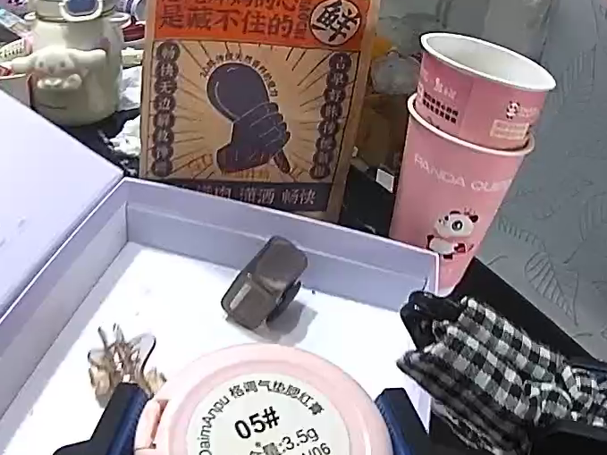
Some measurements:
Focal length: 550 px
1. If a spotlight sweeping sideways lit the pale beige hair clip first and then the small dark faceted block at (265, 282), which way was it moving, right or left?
right
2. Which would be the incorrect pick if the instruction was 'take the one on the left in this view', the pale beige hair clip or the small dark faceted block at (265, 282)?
the small dark faceted block
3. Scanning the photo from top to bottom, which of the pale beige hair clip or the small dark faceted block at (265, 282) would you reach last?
the pale beige hair clip
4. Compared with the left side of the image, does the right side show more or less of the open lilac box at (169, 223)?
less
